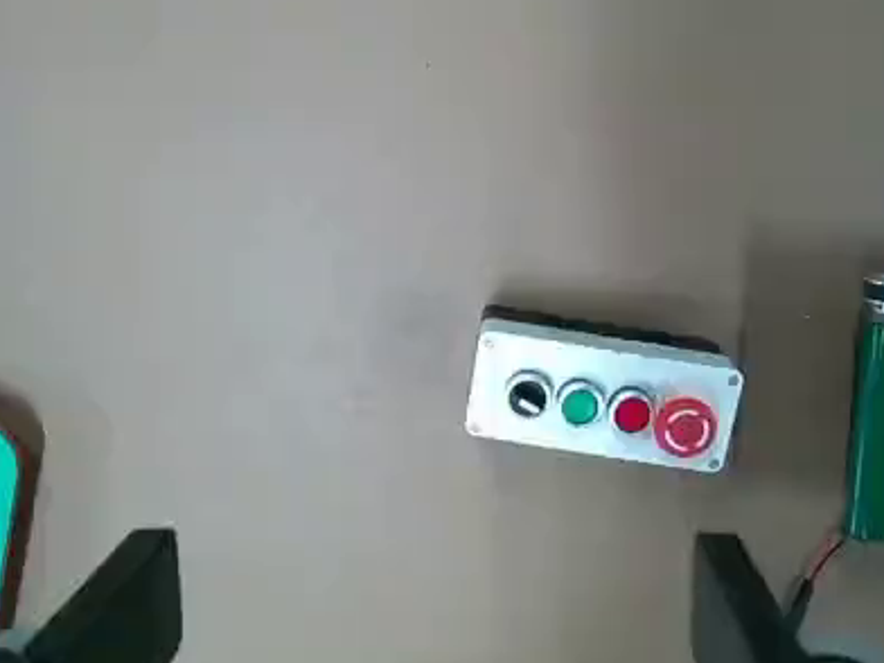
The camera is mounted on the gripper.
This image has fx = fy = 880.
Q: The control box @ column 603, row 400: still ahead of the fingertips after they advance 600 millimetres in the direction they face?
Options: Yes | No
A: No
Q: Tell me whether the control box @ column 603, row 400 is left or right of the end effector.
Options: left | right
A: right
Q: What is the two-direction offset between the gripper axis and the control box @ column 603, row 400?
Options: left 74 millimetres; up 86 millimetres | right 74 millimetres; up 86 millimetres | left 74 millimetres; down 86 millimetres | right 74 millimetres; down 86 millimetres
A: right 74 millimetres; down 86 millimetres
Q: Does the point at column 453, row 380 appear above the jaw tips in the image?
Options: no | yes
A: yes
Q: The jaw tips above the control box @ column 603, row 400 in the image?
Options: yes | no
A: no
